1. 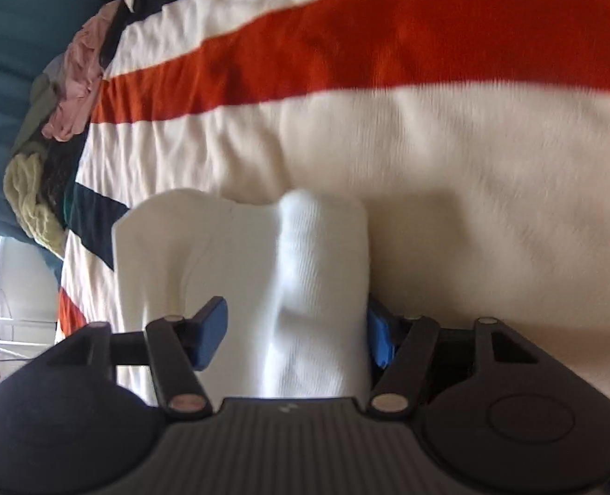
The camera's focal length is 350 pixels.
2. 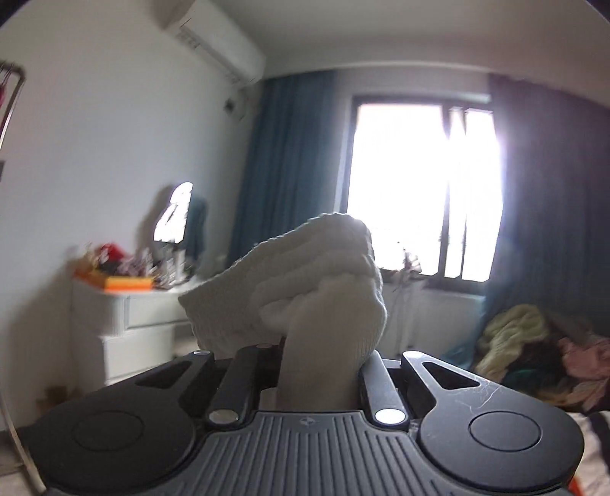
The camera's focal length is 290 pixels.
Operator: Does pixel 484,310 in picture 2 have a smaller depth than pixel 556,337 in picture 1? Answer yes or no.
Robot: No.
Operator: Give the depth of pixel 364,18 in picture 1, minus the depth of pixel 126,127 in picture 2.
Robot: -1070 mm.
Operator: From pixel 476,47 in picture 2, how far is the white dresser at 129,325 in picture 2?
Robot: 2886 mm.
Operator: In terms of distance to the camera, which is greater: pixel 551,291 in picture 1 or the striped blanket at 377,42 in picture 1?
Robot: The striped blanket at 377,42 in picture 1.
